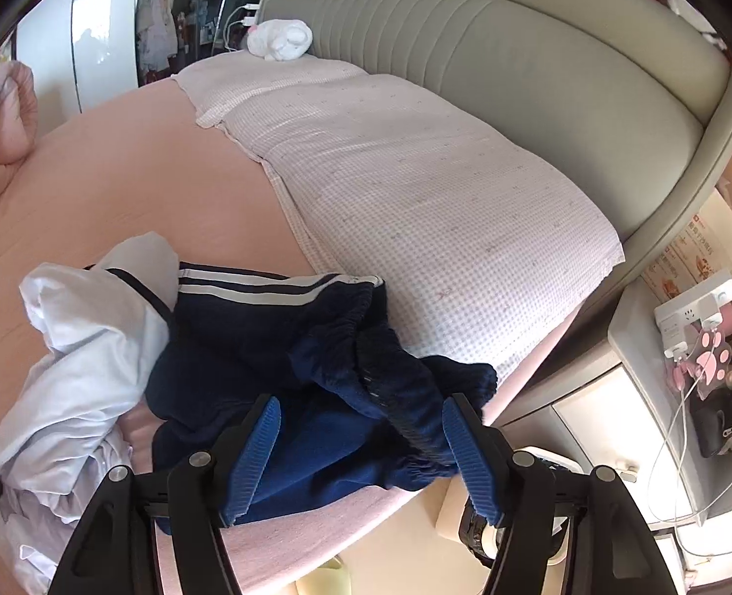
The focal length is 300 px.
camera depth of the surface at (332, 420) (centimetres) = 16.4
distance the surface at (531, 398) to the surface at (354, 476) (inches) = 15.2
